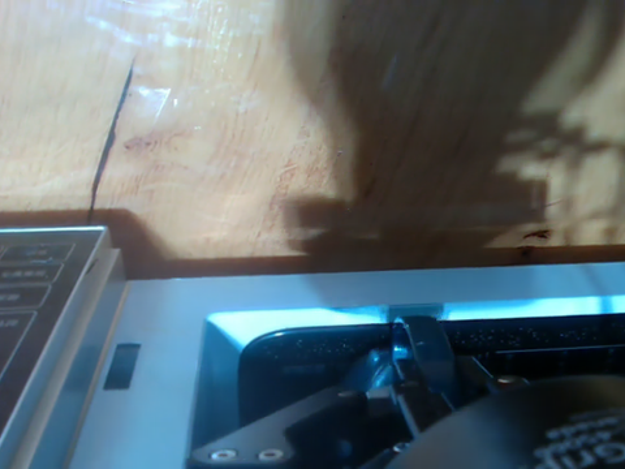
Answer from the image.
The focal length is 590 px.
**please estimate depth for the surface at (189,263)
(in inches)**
12.6 in

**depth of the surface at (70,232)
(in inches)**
10.6 in

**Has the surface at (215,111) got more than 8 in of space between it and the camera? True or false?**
true

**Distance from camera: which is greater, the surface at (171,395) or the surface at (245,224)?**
the surface at (245,224)

